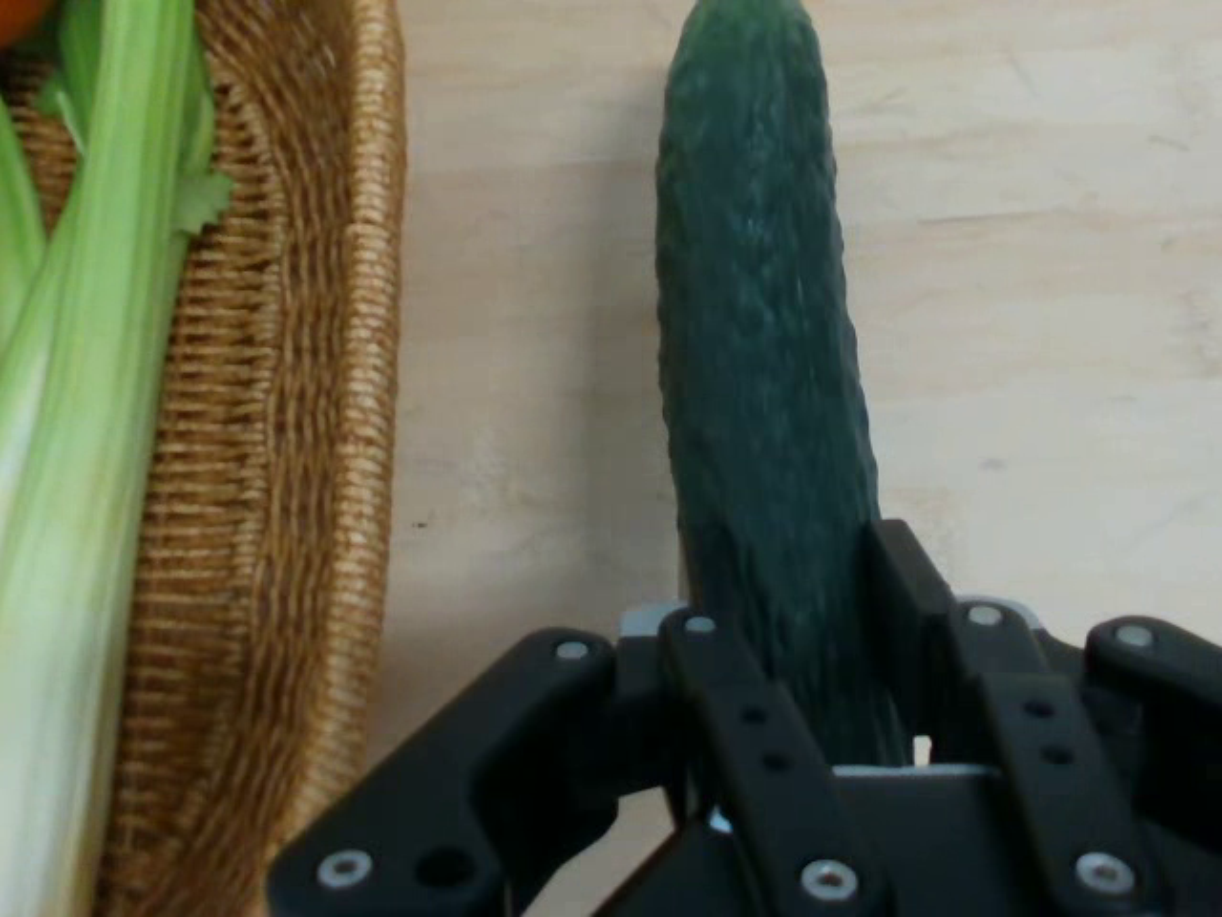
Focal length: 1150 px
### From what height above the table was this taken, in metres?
0.283 m

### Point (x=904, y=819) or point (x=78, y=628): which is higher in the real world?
Point (x=904, y=819)

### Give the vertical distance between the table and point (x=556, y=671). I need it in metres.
0.141 m

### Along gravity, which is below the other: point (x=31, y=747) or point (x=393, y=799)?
Point (x=31, y=747)

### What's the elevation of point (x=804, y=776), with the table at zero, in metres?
0.170 m

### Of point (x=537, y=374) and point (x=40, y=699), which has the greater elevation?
Point (x=40, y=699)

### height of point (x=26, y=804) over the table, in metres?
0.060 m

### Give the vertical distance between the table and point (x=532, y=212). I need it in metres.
0.000 m

